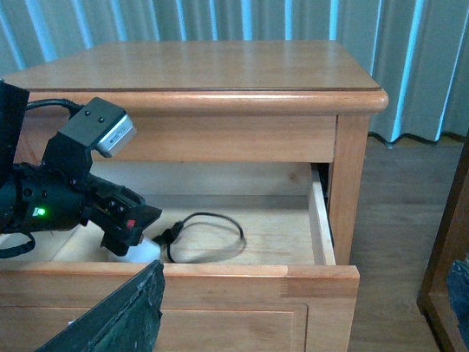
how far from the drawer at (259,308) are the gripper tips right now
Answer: Approximately 20 centimetres
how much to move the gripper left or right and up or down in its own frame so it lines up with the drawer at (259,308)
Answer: 2 centimetres left; 16 centimetres down
